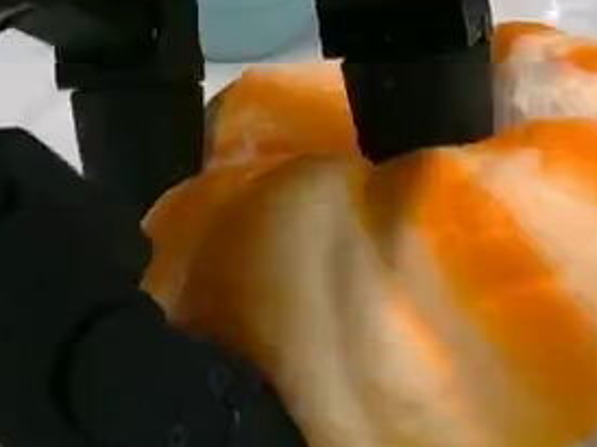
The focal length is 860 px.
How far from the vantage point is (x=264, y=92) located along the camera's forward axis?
0.539 feet

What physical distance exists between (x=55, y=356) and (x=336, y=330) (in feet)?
0.128

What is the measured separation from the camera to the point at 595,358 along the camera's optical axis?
0.119 meters

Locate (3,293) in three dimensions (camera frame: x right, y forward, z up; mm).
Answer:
(-29, 87, -7)

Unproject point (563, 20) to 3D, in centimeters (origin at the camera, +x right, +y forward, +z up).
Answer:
(10.6, 33.1, 8.1)

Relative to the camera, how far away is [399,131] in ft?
0.435

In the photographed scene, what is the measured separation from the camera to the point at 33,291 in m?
0.090

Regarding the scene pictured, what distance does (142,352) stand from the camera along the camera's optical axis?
9.9 cm

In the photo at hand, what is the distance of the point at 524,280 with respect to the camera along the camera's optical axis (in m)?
0.116

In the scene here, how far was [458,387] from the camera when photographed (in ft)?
0.382

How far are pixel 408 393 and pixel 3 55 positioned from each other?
0.253 metres

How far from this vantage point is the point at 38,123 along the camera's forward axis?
0.284 m

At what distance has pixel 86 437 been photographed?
94 mm

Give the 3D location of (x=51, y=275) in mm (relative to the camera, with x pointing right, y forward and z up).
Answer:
(-25, 91, -5)
